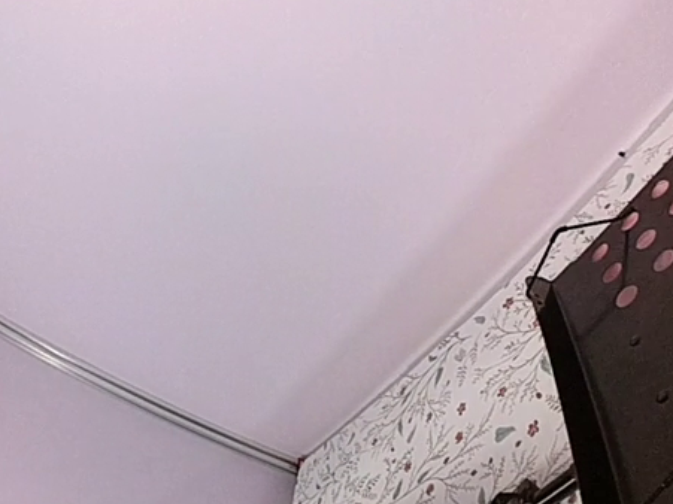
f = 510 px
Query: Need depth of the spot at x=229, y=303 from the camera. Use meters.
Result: 0.789 meters
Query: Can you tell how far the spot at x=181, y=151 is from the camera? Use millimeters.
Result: 637 millimeters
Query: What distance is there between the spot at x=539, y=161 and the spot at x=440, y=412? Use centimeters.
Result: 34.4 centimeters
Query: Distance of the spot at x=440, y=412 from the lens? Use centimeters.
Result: 63.7 centimeters
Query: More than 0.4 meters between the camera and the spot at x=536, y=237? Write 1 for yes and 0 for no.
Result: 1
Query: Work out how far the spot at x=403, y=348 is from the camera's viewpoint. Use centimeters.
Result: 79.4 centimeters
